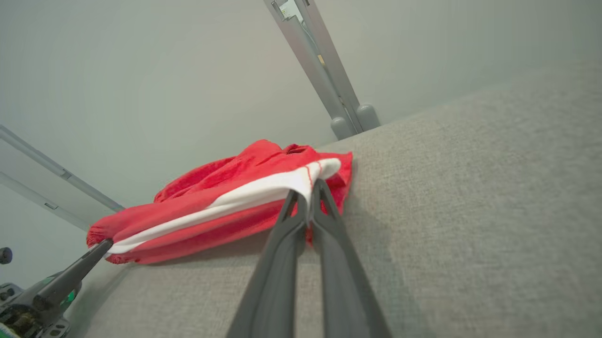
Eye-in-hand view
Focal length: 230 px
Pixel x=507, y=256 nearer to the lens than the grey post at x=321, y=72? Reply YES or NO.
YES
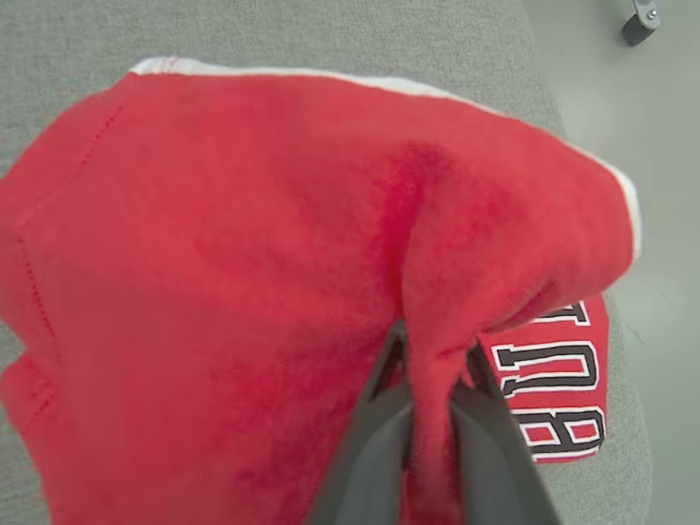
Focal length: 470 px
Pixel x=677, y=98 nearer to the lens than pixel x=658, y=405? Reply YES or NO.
NO
